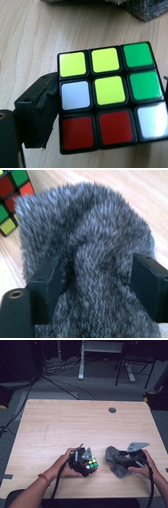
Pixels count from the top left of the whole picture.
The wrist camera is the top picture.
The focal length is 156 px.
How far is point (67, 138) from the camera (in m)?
0.081
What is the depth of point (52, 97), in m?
0.086
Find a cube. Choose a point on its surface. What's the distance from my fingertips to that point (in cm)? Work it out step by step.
Where the fingertips would meet: at (117, 88), depth ≈ 11.2 cm
Cube: at (115, 97), depth ≈ 8.6 cm
Ahead = object depth - fingertip depth = 8.6 - 11.2 = -2.6 cm
Right of the fingertips ≈ -0.3 cm
Down from the fingertips ≈ 0.4 cm
Total distance = sqrt(ahead^2 + right^2 + down^2) = sqrt((-2.6)^2 + (-0.3)^2 + 0.4^2) = 2.6 cm
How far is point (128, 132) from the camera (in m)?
0.080
